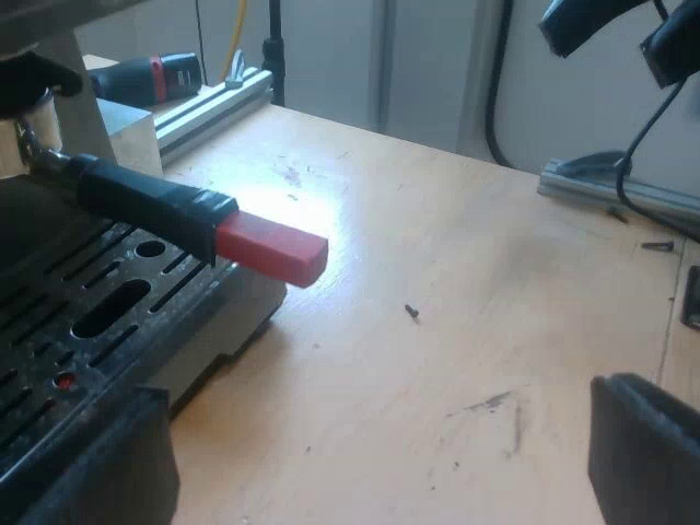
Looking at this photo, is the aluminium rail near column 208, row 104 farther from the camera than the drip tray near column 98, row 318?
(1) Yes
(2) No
(1) Yes
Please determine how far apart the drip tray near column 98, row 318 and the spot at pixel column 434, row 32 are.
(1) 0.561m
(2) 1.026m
(2) 1.026m
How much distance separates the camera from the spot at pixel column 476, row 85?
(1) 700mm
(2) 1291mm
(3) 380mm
(2) 1291mm
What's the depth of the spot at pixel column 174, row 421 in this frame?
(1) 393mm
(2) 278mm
(1) 393mm
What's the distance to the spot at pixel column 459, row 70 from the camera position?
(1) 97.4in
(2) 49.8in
(2) 49.8in
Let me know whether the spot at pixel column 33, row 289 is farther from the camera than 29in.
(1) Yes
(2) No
(2) No
